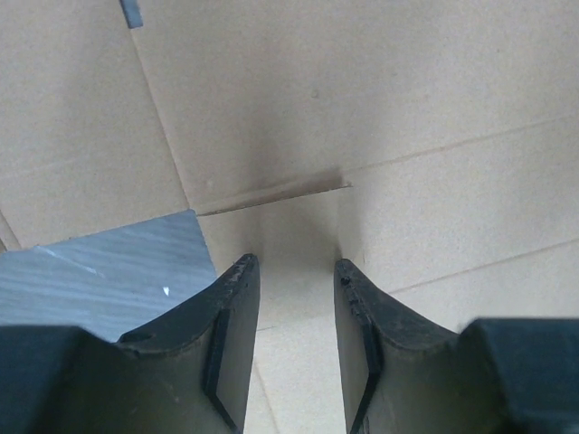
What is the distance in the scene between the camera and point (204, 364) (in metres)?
0.068

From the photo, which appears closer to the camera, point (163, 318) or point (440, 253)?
point (163, 318)

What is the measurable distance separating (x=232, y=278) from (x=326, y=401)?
114 millimetres

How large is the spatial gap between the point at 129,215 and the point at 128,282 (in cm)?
2.7

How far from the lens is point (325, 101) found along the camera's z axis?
133 mm

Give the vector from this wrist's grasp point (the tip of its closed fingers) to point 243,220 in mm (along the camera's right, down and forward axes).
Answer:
(-19, -18, -2)

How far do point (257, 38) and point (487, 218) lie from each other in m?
0.117

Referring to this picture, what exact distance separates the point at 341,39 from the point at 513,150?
0.270 ft

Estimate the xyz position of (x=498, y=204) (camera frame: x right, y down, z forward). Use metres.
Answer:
(0.088, -0.005, 0.161)

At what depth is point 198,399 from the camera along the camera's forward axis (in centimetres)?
6.4

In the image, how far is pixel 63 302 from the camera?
0.148 meters

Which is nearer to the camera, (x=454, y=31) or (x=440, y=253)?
(x=454, y=31)

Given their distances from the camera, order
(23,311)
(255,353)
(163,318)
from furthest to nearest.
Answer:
(255,353), (23,311), (163,318)

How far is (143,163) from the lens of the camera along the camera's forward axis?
0.439ft

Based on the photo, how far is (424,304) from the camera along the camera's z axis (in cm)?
17.6

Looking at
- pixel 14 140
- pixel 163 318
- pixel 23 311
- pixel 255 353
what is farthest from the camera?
pixel 255 353

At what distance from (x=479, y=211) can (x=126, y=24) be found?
0.477 ft

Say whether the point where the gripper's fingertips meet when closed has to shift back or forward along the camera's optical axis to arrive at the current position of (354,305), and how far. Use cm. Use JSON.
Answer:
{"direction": "back", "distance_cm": 5.4}

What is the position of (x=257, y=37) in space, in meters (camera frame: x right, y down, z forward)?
(-0.010, -0.056, 0.123)

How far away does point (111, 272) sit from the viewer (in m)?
0.147

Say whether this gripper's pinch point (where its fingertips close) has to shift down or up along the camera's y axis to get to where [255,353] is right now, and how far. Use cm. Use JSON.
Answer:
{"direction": "down", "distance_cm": 4.3}

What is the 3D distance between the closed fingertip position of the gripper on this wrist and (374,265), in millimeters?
37

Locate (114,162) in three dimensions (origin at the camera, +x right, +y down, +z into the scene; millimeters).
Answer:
(-59, -18, 133)

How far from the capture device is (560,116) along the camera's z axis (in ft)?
0.487

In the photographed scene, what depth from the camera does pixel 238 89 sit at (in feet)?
0.421

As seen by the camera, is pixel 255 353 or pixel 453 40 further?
pixel 255 353
